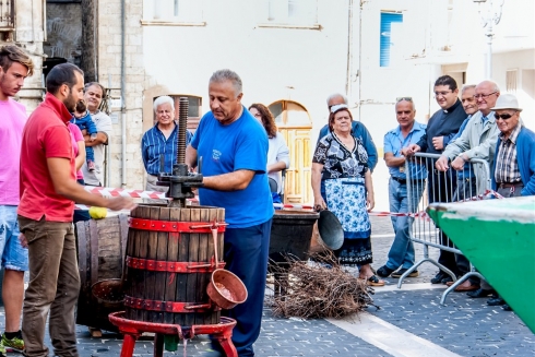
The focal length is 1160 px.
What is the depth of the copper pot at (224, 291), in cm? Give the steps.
Endpoints: (206, 290), (247, 290)
Actual size ≈ 23.9 cm
Size in the image = 247 - 206 = 41 px
Distance = focal length * actual size / size in the image = 1160 * 23.9 / 41 = 676.2 cm
